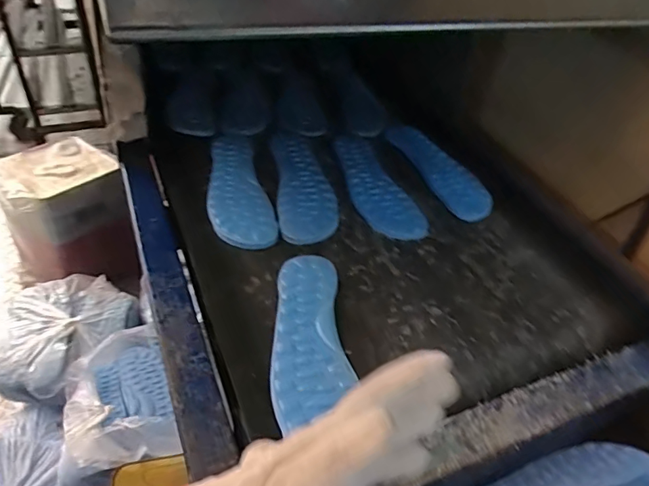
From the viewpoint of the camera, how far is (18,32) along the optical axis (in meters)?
1.97

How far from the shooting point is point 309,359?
480 millimetres

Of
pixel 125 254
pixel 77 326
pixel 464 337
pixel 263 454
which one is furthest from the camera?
pixel 125 254

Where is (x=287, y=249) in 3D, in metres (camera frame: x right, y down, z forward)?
(-0.046, 0.008, 0.603)

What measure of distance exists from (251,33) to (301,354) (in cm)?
29.7

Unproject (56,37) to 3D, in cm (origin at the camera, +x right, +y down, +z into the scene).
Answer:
(-111.4, -85.7, 202.2)

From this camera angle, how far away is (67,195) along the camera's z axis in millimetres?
1181

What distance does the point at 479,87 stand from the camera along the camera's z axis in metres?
0.97

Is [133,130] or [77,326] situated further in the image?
[77,326]

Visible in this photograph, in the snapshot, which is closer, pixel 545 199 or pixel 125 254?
pixel 545 199

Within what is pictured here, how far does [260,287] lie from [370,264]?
13.9cm

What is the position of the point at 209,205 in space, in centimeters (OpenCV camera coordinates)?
(-15.0, -4.9, 63.5)

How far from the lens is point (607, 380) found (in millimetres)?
501

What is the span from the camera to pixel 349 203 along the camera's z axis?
68.1 centimetres

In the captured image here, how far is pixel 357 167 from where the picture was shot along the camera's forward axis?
739 millimetres

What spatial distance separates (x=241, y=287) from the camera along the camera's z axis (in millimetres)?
556

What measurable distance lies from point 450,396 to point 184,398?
0.824 feet

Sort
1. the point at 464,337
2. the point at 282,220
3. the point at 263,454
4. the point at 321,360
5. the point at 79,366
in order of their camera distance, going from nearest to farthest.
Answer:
the point at 263,454
the point at 321,360
the point at 464,337
the point at 282,220
the point at 79,366

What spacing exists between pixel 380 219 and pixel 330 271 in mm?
131

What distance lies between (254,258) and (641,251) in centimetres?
50.8

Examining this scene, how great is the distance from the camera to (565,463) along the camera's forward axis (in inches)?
20.19

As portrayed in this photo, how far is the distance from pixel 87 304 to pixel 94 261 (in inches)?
9.61

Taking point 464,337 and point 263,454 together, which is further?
point 464,337
